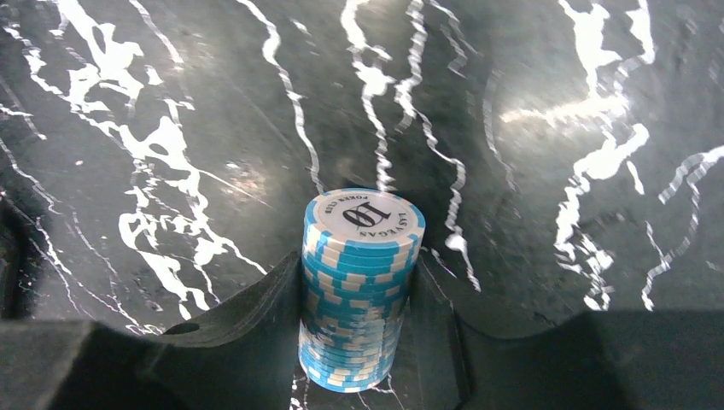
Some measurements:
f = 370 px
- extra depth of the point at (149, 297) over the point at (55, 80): 4.9cm
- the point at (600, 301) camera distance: 14.7cm
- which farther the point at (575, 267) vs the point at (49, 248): The point at (49, 248)
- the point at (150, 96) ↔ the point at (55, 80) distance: 4.2cm
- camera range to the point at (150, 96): 14.1cm
